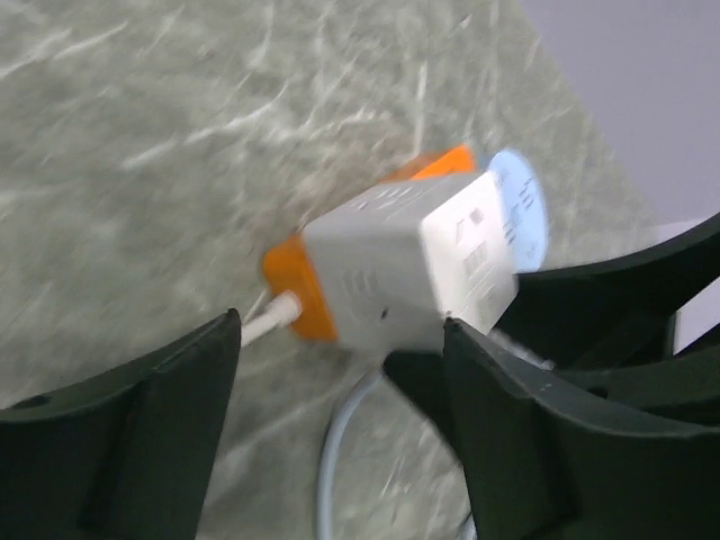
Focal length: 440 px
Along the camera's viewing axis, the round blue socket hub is 13.3 inches out.
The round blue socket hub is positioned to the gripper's right.
